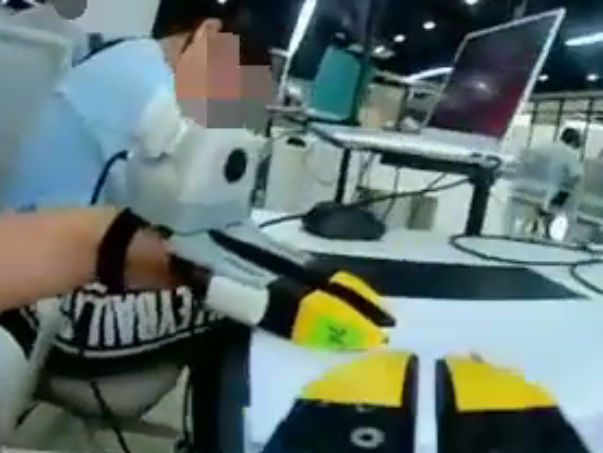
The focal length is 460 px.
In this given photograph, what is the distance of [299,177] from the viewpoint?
6.750ft

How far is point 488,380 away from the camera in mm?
93

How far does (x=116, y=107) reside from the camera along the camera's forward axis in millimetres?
704

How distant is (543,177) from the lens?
3.97 metres

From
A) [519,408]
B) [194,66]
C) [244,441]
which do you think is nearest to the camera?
[519,408]

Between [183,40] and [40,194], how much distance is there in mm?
401

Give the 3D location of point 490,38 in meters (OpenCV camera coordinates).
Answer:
(0.355, -0.360, 0.766)

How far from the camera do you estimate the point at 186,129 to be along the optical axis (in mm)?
278

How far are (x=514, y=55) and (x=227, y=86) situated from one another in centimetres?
51.7

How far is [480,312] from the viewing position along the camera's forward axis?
33.1cm

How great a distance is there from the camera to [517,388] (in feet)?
0.28

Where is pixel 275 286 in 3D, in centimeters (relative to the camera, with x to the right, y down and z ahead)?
(-1.5, 3.3, 25.5)

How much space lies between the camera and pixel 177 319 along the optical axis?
2.472 ft

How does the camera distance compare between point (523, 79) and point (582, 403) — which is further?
point (523, 79)

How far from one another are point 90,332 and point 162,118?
54.3 centimetres

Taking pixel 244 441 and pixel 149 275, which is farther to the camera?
pixel 149 275

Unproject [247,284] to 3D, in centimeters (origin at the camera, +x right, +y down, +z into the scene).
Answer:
(-3.1, 3.2, 25.2)

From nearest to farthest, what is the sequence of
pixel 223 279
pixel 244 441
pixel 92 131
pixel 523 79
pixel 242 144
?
pixel 244 441 < pixel 223 279 < pixel 242 144 < pixel 523 79 < pixel 92 131

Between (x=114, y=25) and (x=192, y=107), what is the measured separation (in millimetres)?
3988

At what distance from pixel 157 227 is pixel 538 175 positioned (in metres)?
4.46

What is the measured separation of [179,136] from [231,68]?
1.952 ft

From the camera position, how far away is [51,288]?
30.5cm

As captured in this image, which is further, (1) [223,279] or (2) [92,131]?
(2) [92,131]
